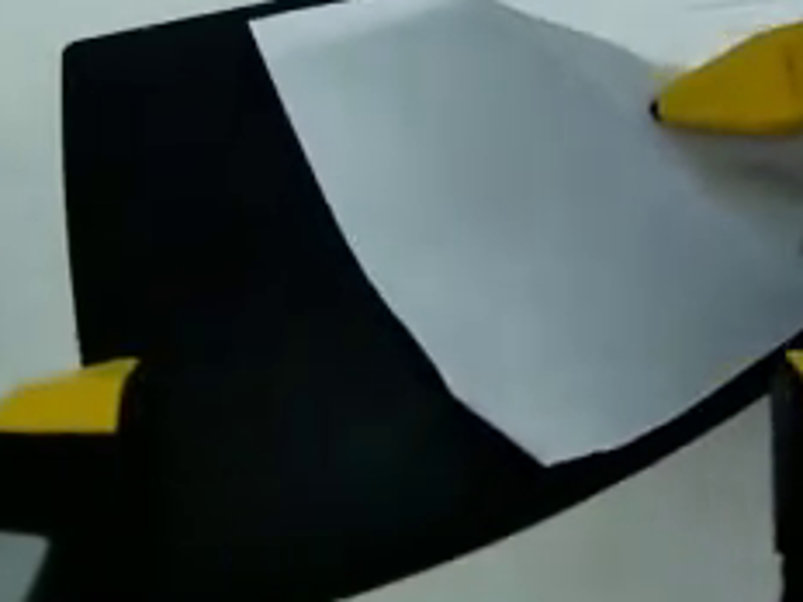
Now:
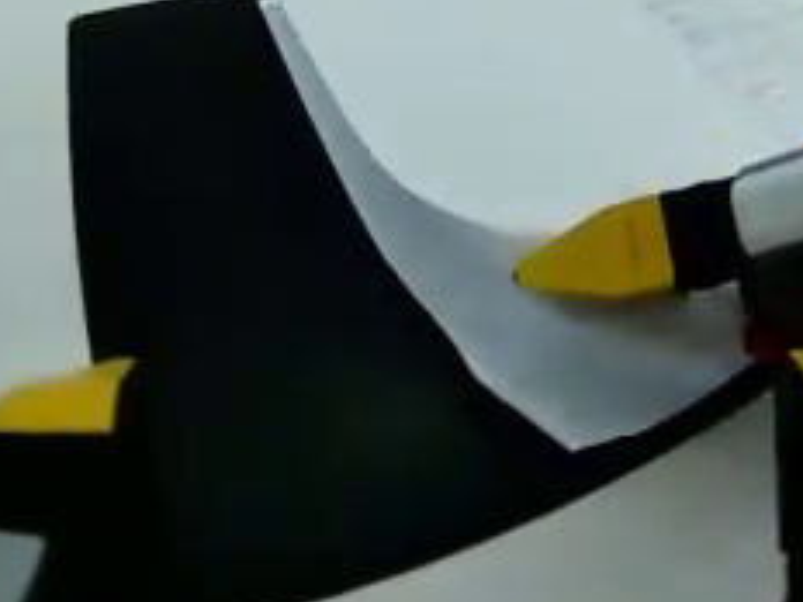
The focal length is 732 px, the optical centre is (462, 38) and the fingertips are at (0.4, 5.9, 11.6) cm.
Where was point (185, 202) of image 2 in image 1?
[176, 224]
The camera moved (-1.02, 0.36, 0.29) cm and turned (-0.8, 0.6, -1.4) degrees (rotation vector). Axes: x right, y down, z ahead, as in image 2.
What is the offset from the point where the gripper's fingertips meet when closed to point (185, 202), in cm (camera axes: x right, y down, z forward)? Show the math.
Same point in image 1: (176, 224)
Lens distortion: too large to triangulate
Depth by eye ~ 27.1 cm
Right of the camera ~ -11.0 cm
Down from the camera ~ 6.5 cm
From the fingertips = (right, down, depth) - fingertips = (-11.0, 6.5, 27.1) - (0.4, 5.9, 11.6) = (-11.4, 0.6, 15.5) cm
If I closed now, would that point be between the fingertips? no
